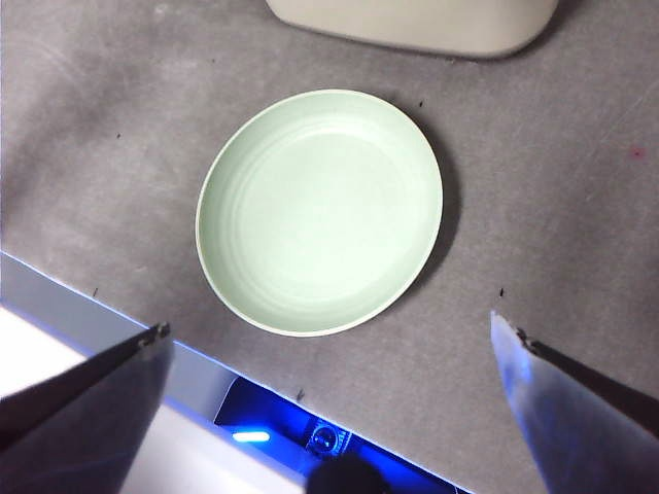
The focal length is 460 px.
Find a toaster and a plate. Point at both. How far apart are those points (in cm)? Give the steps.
Toaster: pixel (412, 22), depth ≈ 34.5 cm
Plate: pixel (319, 211), depth ≈ 37.3 cm
Offset in the image plane ≈ 15.5 cm
Depth offset = 37.3 - 34.5 = 2.8 cm
Total distance = sqrt(offset in the image plane^2 + depth offset^2) = sqrt(15.5^2 + 2.8^2) = 15.8 cm
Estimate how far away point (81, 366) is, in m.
0.099
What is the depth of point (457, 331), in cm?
32.4
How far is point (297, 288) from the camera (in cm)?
36.1
